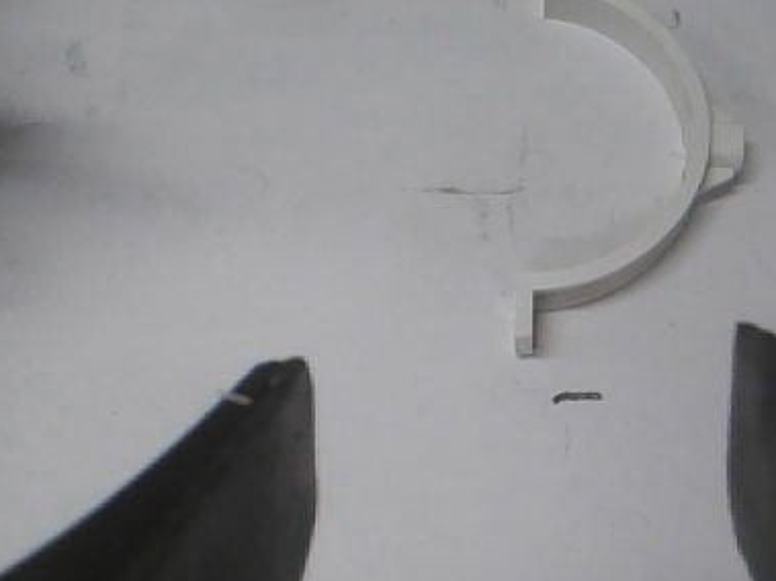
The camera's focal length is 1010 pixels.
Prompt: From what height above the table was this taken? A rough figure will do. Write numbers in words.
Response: thirty-two centimetres

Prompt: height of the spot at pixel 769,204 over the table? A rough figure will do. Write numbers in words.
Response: zero centimetres

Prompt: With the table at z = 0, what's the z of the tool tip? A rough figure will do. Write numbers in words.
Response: twenty centimetres

